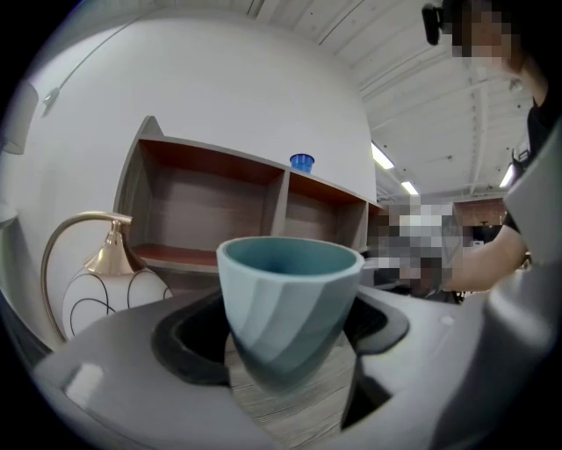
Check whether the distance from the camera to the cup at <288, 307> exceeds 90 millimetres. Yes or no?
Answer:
No
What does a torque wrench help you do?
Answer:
It helps you tighten a bolt or nut to a specific torque.
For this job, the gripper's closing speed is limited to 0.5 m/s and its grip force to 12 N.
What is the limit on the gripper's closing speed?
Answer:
The closing speed is limited to 0.5 m/s.
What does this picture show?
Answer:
It shows a wide-angle gripper view of a pale teal cup in a white-walled room with a shelf unit and part of a person in the background.
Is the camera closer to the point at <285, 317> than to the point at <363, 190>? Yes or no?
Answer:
Yes
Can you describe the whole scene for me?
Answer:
A light teal cup with a twisted, faceted surface is in the foreground, in front of a grey shelf unit with reddish-brown shelf surfaces and a small blue container on top. To the left is a curved gold-coloured stand with a white piece marked by dark lines. Part of a person and a white ceiling with bright lights can be seen on the right.
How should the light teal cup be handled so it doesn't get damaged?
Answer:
Grip it gently but firmly around its sides, keep it upright, and set it down softly.
